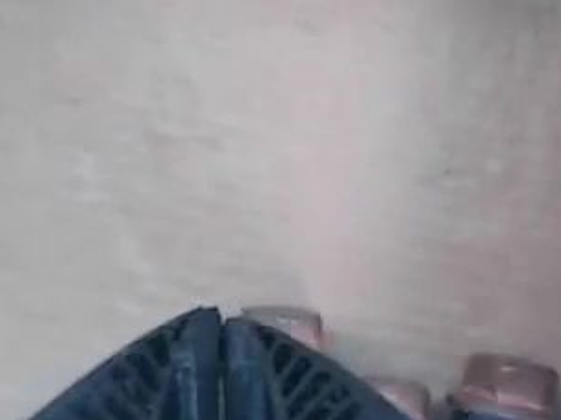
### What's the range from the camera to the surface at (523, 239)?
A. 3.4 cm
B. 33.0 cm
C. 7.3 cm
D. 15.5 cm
D

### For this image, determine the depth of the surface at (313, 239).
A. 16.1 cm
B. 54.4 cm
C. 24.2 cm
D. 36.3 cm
A

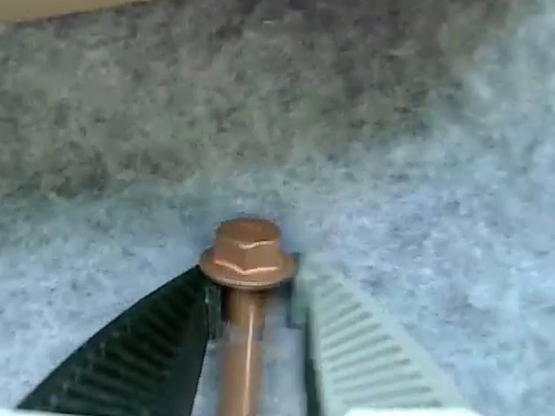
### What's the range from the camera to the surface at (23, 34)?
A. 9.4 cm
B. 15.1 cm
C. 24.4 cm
A

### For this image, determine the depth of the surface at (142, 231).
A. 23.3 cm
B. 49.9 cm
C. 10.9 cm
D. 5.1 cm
C

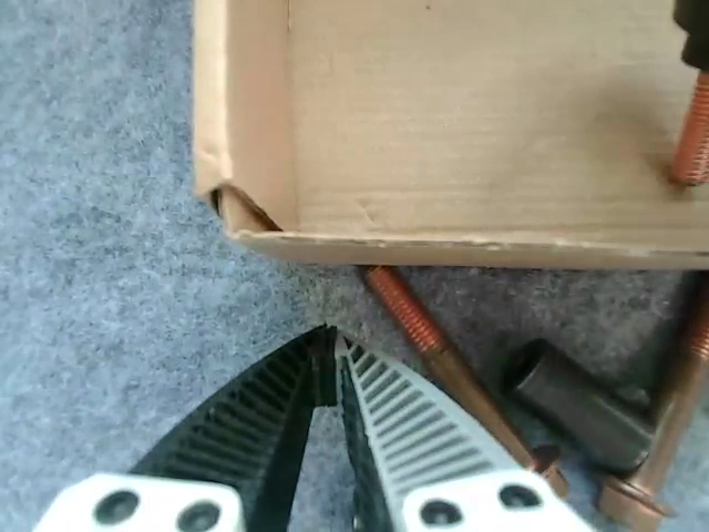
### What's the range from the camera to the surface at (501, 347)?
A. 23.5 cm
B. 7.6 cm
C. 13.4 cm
C

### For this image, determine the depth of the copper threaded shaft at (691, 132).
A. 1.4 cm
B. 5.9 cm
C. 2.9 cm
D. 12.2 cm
D

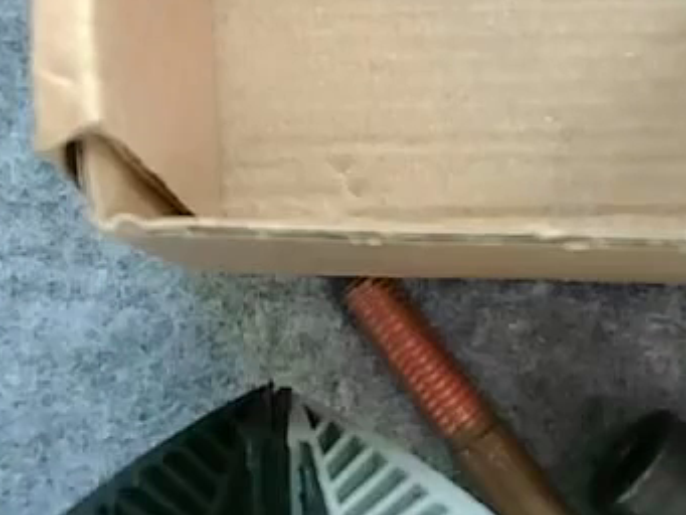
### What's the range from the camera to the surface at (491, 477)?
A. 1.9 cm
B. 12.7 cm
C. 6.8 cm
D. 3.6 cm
B

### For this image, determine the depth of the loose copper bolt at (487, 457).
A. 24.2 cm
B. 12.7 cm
B

